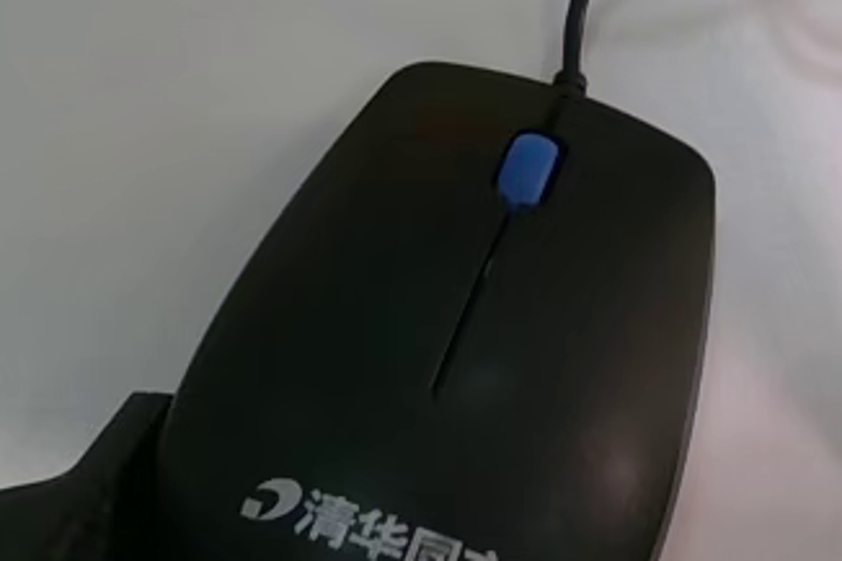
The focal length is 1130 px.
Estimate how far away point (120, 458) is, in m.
0.125
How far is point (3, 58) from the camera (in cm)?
17.4
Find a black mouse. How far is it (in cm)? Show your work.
Location: (427, 435)
Opposite edges: (193, 365), (654, 554)
Span in the image = √((654 - 193)² + (554 - 365)²) = 498 px
True span ≈ 5.7 cm
Distance = focal length × true span / span in the image = 1130 × 5.7 / 498 = 12.9 cm
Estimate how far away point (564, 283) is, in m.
0.132
